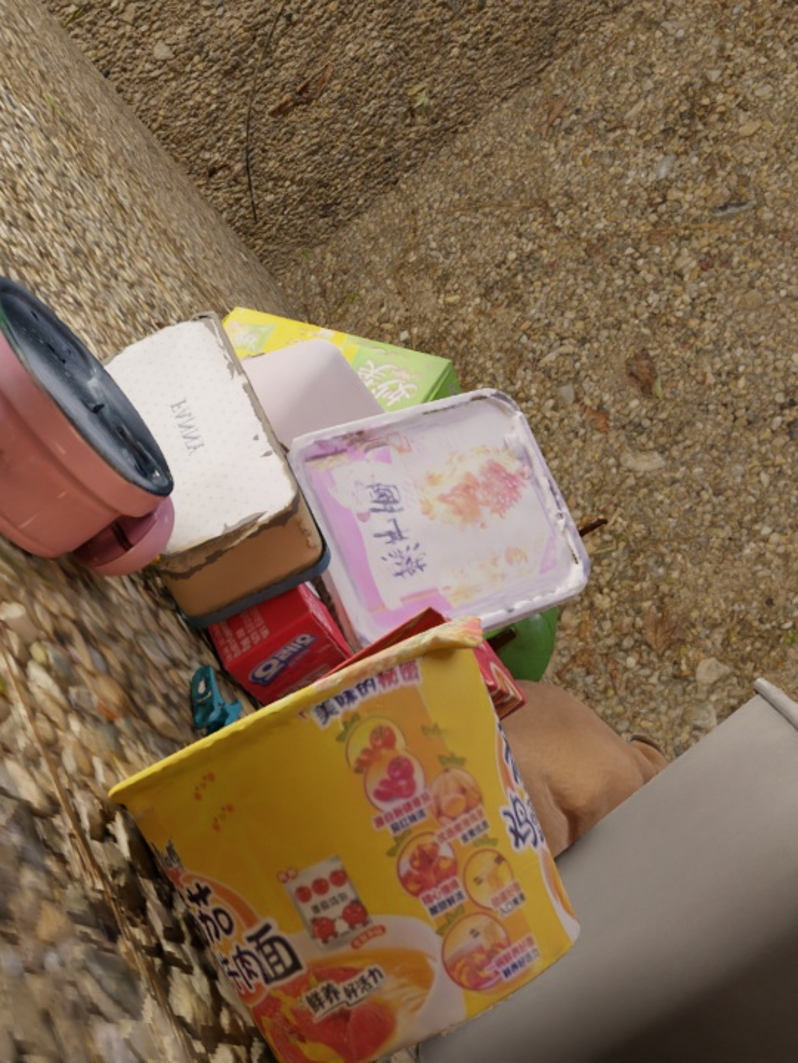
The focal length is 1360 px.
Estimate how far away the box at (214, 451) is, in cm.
71.3
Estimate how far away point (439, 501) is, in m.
0.760
